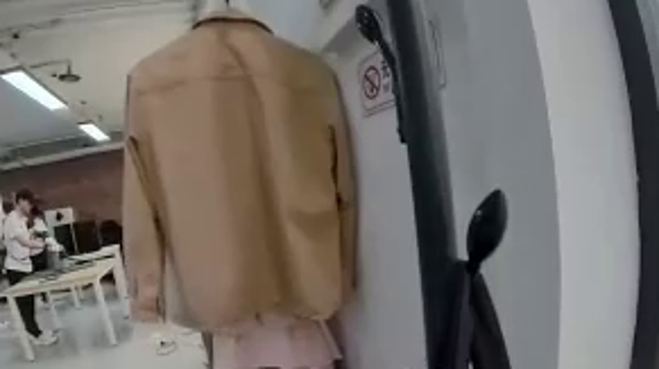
narrower than 40 cm, the tan coat?
no

